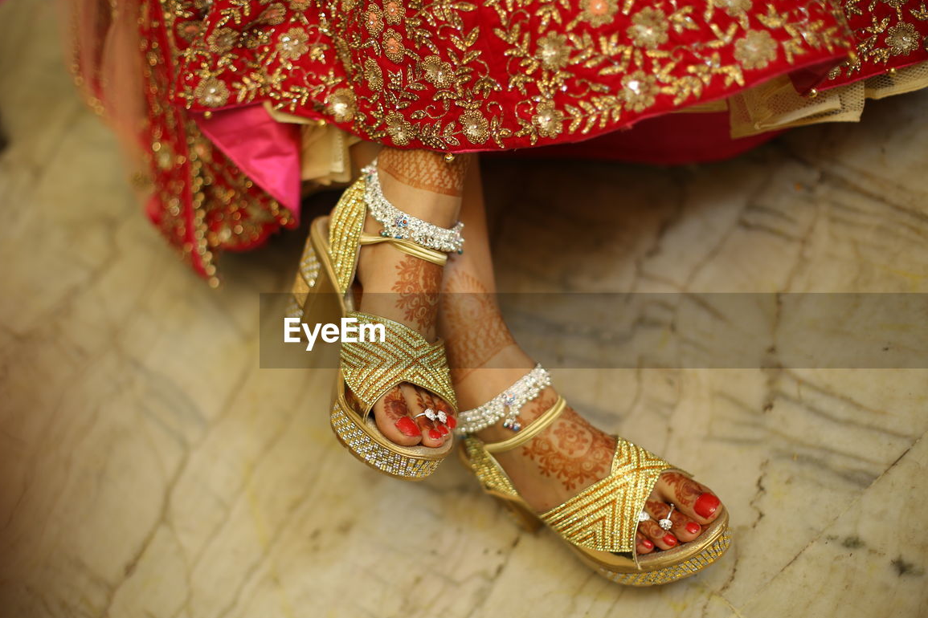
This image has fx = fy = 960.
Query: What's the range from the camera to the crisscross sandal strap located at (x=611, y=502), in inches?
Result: 26.2 inches
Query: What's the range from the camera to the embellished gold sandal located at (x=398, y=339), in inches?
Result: 25.7 inches
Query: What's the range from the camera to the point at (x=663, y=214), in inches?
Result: 33.8 inches
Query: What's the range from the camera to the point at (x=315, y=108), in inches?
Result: 26.7 inches
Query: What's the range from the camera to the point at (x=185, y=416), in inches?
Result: 32.3 inches
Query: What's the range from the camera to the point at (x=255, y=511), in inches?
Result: 30.4 inches
